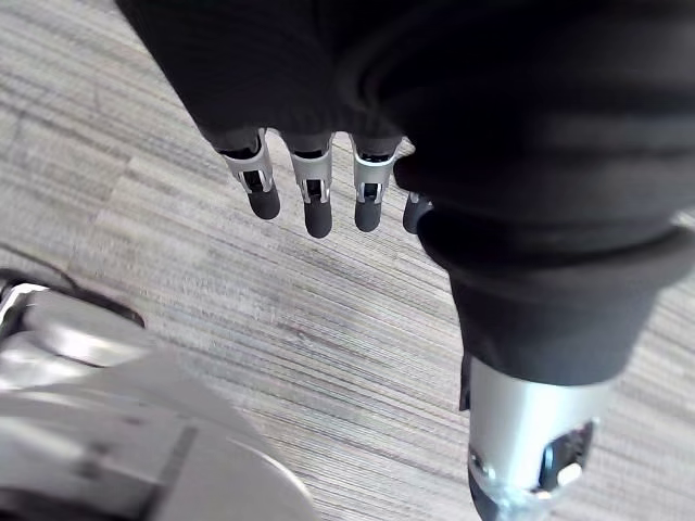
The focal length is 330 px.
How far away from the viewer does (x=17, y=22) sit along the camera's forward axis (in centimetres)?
46.6

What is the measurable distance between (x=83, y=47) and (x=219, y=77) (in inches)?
25.31

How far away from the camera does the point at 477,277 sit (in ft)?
0.210

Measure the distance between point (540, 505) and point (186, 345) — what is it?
51.3cm

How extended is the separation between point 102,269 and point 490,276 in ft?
1.870

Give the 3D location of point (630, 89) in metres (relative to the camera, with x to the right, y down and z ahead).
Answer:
(0.033, -0.022, 0.039)

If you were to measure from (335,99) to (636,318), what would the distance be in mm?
75

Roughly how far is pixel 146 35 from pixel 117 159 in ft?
1.791

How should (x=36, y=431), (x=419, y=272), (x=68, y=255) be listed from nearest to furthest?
(x=36, y=431) < (x=68, y=255) < (x=419, y=272)

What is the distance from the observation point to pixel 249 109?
8.2 cm

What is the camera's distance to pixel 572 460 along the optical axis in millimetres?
85

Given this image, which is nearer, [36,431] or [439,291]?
[36,431]

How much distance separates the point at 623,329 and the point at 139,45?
0.700 metres

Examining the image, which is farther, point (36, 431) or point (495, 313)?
point (36, 431)

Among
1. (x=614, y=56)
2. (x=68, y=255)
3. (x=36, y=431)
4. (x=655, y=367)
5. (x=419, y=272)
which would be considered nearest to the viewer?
(x=614, y=56)

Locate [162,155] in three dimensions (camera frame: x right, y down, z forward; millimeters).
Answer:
(-301, -183, 506)

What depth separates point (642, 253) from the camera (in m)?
0.053

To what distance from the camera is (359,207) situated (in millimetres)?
193

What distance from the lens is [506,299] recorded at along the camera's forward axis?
63mm

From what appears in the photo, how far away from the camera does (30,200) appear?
45.7 cm

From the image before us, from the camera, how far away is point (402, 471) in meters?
0.573

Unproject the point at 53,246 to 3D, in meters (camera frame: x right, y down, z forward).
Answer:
(-0.428, -0.038, 0.460)

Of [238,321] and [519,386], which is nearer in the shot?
[519,386]
